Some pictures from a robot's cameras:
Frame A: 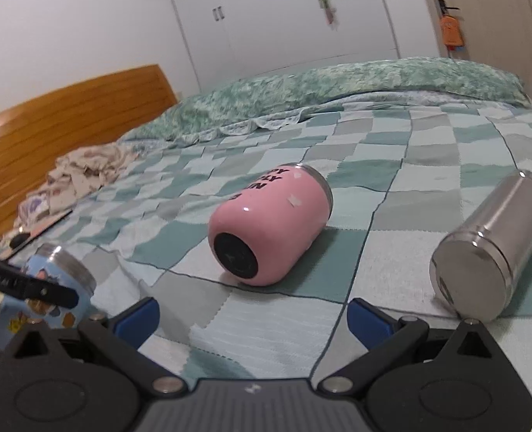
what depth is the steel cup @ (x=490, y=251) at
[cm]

13.0

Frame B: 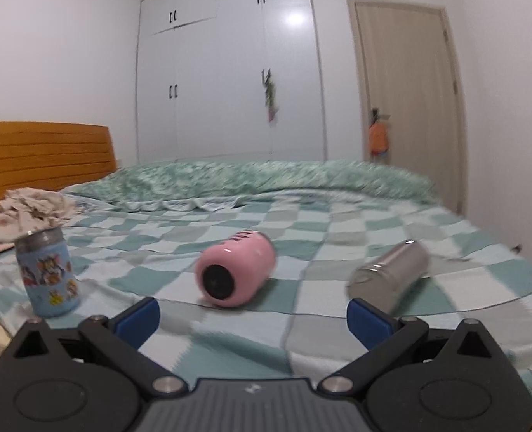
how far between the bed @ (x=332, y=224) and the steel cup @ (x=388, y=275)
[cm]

49.8

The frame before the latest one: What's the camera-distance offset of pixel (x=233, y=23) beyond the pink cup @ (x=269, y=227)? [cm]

179.6

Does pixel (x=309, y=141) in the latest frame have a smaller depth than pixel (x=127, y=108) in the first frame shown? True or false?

false

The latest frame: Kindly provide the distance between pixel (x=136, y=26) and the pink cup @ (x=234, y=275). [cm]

316.1

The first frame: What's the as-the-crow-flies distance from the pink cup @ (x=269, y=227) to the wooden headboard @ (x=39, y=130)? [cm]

168.0

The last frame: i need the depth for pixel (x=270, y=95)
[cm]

221.0

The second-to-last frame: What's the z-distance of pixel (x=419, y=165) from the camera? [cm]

40.0

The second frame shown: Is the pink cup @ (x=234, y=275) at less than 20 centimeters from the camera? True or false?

false

